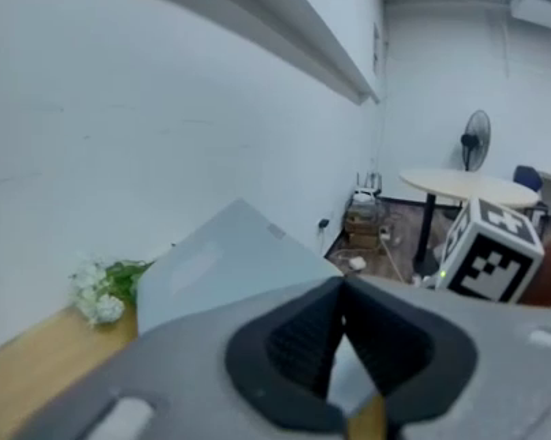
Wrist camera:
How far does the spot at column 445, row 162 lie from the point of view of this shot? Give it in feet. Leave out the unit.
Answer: 6.6
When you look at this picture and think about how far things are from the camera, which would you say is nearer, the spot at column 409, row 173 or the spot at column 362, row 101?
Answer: spot at column 409, row 173
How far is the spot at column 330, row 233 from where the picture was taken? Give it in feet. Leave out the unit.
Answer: 5.2
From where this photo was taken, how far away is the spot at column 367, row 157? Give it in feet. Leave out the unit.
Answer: 7.3
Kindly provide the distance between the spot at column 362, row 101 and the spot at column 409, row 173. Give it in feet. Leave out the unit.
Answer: 3.5
